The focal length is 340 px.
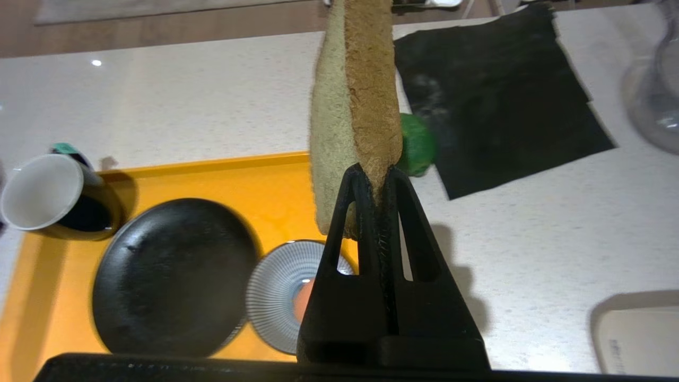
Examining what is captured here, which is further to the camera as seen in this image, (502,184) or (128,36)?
(128,36)

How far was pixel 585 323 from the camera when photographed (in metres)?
0.392

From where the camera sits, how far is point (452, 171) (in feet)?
1.553

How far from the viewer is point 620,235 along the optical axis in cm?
42.9

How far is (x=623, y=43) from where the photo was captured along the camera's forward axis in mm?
544

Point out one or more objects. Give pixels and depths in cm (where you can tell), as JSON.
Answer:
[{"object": "lime", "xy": [420, 144], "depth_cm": 43.3}, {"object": "mug", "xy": [48, 193], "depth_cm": 41.2}, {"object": "pale green bread", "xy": [355, 95]}]

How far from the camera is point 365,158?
0.371 feet

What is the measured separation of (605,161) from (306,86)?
1.467 ft

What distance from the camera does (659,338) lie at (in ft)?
0.951

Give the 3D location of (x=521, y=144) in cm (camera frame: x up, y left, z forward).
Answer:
(6.7, -26.1, 48.3)

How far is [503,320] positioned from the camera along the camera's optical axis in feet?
1.306

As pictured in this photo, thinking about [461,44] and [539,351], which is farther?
[461,44]

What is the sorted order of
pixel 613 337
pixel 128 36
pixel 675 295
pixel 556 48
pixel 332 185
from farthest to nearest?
pixel 128 36 > pixel 556 48 > pixel 675 295 > pixel 613 337 > pixel 332 185

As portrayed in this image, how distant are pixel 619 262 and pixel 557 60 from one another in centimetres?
32.1

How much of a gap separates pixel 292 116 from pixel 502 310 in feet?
1.267

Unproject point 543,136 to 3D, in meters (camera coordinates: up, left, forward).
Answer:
(0.079, -0.295, 0.487)

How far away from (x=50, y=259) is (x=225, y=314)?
0.252 m

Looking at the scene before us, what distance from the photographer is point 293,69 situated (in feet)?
1.811
